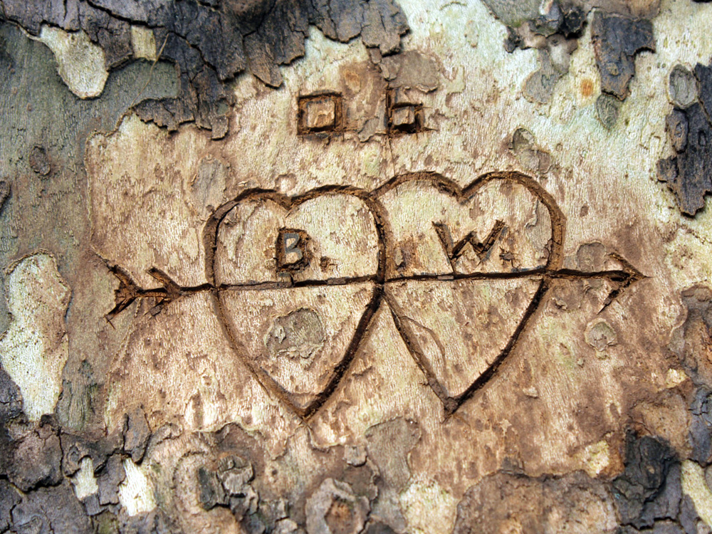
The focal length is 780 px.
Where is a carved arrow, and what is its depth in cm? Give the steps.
Location: (177, 292)
Endpoints: (117, 292), (643, 275)
Size in pixels = √((643 - 117)² + (292 - 275)²) = 526 px
True size ≈ 29.8 cm
Depth = focal length × true size / size in pixels = 780 × 29.8 / 526 = 44.2 cm
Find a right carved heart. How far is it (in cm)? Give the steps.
Location: (467, 270)
Endpoints: (446, 409), (482, 176)
Size in pixels = √((482 - 446)² + (409 - 176)²) = 236 px
True size ≈ 13.2 cm
Depth = focal length × true size / size in pixels = 780 × 13.2 / 236 = 43.6 cm
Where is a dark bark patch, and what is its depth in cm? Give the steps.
Location: (619, 49)
Endpoints: (614, 95), (622, 15)
Size in pixels = √((622 - 614)² + (95 - 15)²) = 80 px
True size ≈ 4.6 cm
Depth = focal length × true size / size in pixels = 780 × 4.6 / 80 = 44.8 cm
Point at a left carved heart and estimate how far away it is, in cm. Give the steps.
Location: (296, 285)
Endpoints: (296, 197), (300, 415)
Size in pixels = √((300 - 296)² + (415 - 197)²) = 218 px
True size ≈ 12.3 cm
Depth = focal length × true size / size in pixels = 780 × 12.3 / 218 = 44.0 cm
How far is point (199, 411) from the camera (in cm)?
43.0
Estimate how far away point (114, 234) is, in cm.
44.8
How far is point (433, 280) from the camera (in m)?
0.44
